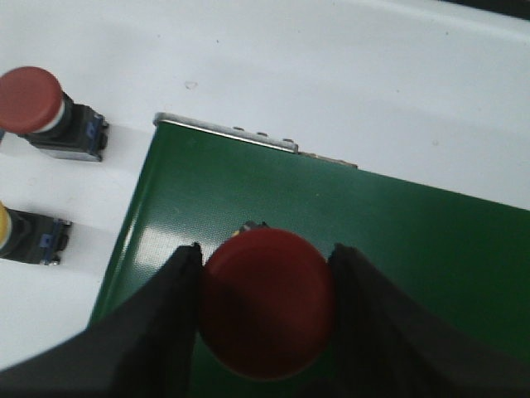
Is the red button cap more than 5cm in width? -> No
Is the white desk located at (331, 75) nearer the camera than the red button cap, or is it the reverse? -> The red button cap
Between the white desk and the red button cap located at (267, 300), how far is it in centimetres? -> 24.5cm
